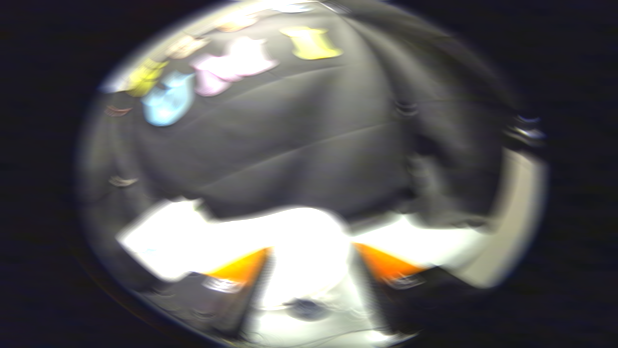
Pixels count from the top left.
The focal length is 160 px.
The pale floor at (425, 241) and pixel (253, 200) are 96 cm apart.
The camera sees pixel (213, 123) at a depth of 60 cm.
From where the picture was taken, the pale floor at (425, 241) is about 58 cm away.
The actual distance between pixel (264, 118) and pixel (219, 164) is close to 34 cm.
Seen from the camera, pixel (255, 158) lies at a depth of 70 cm.
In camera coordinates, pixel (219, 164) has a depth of 68 cm.
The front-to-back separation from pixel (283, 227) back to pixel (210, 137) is 19 cm.
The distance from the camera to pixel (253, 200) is 77 cm.
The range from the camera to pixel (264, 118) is 65 cm.
